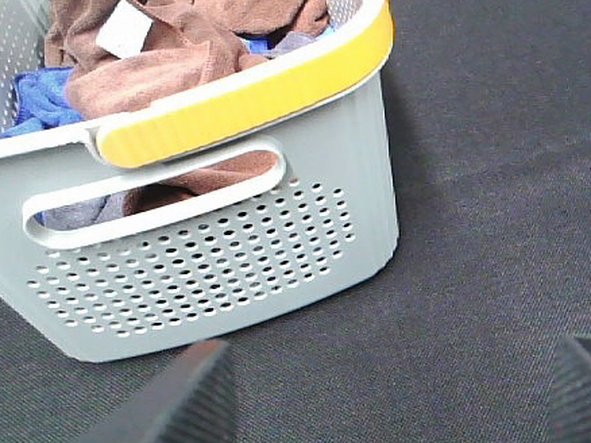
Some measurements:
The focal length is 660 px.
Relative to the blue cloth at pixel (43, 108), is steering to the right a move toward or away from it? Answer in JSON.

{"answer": "away from"}

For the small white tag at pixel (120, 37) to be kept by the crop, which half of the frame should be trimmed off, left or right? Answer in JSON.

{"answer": "right"}

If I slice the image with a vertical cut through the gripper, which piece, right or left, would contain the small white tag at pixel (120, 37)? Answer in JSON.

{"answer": "left"}

